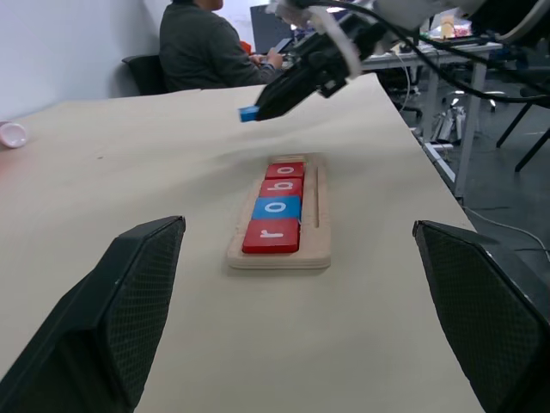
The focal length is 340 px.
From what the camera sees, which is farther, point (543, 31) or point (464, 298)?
point (543, 31)

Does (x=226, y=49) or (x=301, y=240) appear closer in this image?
(x=301, y=240)

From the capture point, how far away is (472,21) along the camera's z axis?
0.290 meters

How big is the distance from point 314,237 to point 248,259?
0.139 ft

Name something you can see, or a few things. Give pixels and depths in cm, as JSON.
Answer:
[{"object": "person", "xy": [210, 47], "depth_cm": 104.2}]

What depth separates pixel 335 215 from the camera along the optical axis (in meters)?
0.240

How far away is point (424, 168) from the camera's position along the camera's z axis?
0.292 meters

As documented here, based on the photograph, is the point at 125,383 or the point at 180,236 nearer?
the point at 125,383

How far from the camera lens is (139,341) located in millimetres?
69

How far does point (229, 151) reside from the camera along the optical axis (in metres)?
0.367

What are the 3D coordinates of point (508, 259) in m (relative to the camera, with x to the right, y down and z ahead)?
(0.047, 0.010, 0.068)

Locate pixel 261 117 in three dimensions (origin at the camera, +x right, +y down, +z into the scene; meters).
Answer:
(-0.014, -0.093, 0.345)

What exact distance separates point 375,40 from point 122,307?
12.45 inches

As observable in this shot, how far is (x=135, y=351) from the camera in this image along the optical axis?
67 mm

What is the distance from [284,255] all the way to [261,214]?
42mm

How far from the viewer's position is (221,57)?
1052 mm

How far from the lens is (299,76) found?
0.314 m

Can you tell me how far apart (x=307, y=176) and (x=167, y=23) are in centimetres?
101.1
